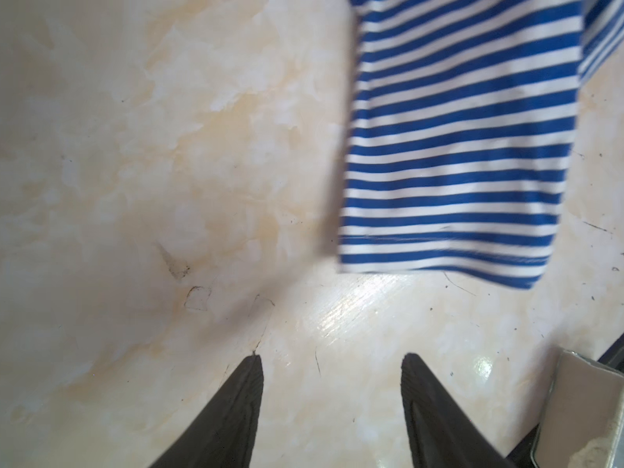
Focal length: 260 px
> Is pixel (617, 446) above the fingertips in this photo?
no
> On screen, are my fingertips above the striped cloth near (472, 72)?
no
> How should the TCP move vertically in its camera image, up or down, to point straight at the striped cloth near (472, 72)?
up
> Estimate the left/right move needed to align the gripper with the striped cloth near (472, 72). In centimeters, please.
7.1 right
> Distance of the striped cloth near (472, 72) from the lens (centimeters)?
12.8
